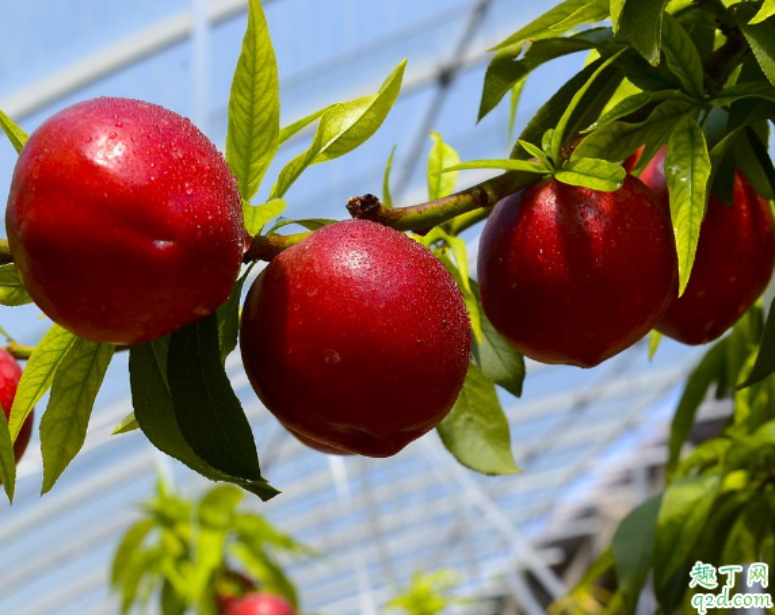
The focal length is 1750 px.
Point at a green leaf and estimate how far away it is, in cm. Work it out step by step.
Location: (687, 190)
Opposite edges: (682, 294), (687, 115)
Size in pixels = sqrt((687 - 682)^2 + (294 - 115)^2) = 179 px
Actual size ≈ 5.2 cm
Depth = focal length * actual size / size in pixels = 1750 * 5.2 / 179 = 50.8 cm
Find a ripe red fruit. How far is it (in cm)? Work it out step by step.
Location: (125, 220)
Opposite edges: (60, 111), (184, 323)
Size in pixels = sqrt((184 - 60)^2 + (323 - 111)^2) = 246 px
Actual size ≈ 6.3 cm
Depth = focal length * actual size / size in pixels = 1750 * 6.3 / 246 = 44.8 cm
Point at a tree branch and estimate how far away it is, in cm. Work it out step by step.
Location: (441, 206)
Opposite edges: (350, 214), (539, 178)
Size in pixels = sqrt((539 - 350)^2 + (214 - 178)^2) = 192 px
Actual size ≈ 5.6 cm
Depth = focal length * actual size / size in pixels = 1750 * 5.6 / 192 = 51.0 cm
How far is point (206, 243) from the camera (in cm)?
45.5
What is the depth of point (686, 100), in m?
0.541
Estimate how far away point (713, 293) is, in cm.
59.9
